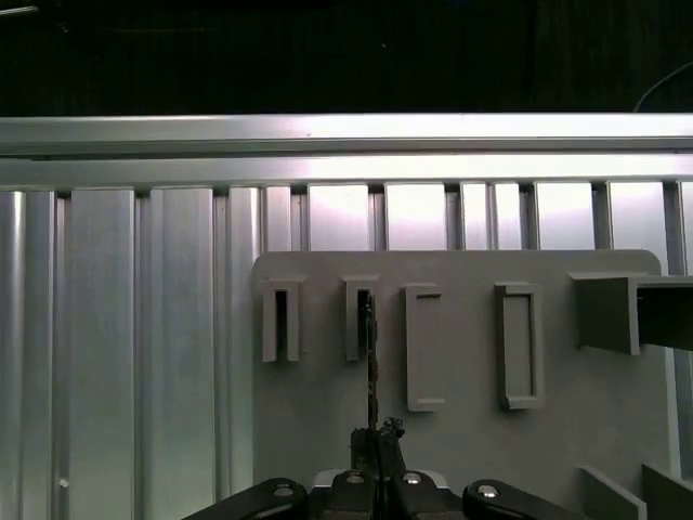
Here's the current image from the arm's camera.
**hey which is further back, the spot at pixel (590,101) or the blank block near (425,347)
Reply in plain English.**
Of the spot at pixel (590,101) and the blank block near (425,347), the one sitting further away is the spot at pixel (590,101).

